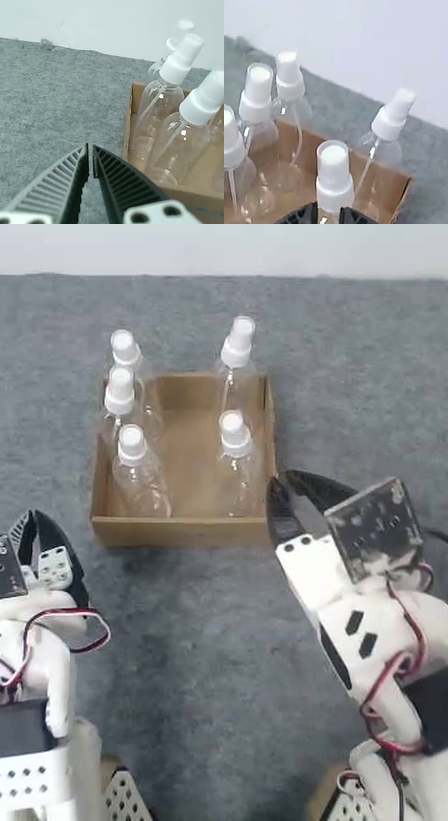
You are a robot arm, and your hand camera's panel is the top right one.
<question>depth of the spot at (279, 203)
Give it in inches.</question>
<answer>Roughly 15.7 inches.</answer>
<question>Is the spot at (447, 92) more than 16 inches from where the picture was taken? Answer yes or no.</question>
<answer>Yes.</answer>
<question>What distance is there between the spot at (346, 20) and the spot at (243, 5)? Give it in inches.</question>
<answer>Roughly 8.1 inches.</answer>
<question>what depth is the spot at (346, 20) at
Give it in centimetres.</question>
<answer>Roughly 57.2 centimetres.</answer>
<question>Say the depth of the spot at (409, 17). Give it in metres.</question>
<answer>Roughly 0.522 metres.</answer>
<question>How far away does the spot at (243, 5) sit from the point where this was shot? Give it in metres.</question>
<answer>Roughly 0.666 metres.</answer>
